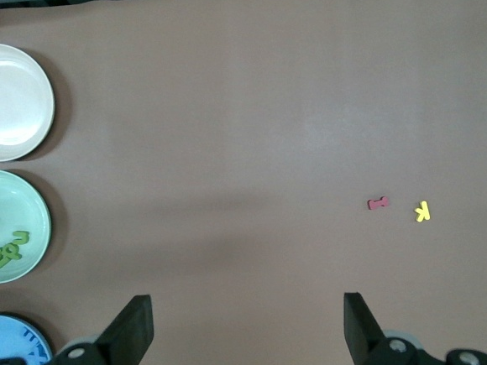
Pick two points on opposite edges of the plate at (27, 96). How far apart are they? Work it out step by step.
Real span ≈ 16.9 cm
Edges: (27, 54), (27, 153)
Span in the image = 153 - 54 = 99 px
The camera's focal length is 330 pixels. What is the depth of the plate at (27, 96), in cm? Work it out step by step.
Distance = focal length × real span / span in the image = 330 × 16.9 / 99 = 56.3 cm
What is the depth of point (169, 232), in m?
0.575
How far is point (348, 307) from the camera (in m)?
0.140
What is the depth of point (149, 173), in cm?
57.1
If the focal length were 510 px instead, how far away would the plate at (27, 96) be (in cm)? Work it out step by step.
Distance = focal length × real span / span in the image = 510 × 16.9 / 99 = 87.1 cm
